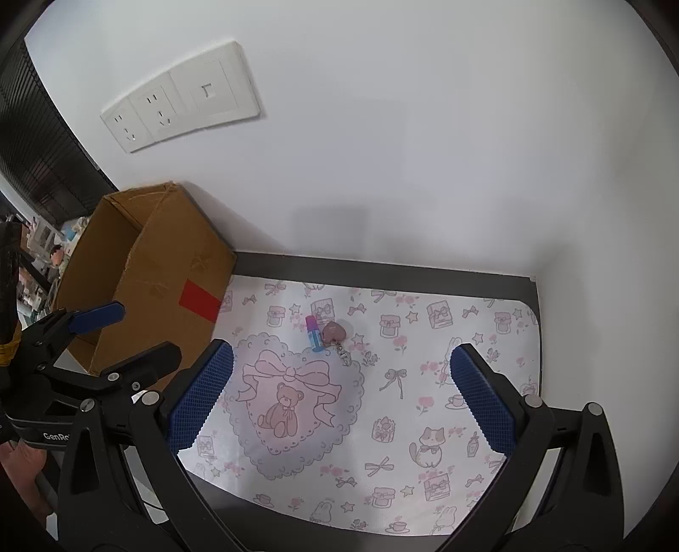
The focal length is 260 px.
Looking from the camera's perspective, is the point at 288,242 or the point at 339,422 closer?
the point at 339,422

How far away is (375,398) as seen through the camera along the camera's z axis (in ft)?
1.10

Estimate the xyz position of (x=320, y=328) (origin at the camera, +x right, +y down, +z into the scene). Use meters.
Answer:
(-0.022, 0.083, 0.398)

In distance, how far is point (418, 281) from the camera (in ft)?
1.32

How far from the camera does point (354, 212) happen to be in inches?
13.07

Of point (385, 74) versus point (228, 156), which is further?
point (228, 156)

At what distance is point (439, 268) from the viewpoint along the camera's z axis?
405 millimetres

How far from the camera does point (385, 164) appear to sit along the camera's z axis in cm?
25.3

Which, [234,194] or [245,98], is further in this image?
[234,194]

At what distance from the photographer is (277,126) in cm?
23.0

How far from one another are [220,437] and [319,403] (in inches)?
7.34

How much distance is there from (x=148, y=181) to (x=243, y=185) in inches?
7.57

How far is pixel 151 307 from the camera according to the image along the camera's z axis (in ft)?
0.94

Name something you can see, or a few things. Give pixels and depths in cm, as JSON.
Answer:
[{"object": "open cardboard box", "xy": [144, 271], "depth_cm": 27.5}, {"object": "small pink-and-blue tube", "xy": [314, 333], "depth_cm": 37.8}, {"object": "pink heart-shaped keychain", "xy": [335, 333], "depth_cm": 38.4}]

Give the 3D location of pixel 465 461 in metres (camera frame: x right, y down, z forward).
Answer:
(0.183, 0.263, 0.264)

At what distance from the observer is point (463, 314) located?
0.36 metres

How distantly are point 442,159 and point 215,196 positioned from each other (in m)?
0.31

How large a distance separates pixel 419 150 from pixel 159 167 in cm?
35.4
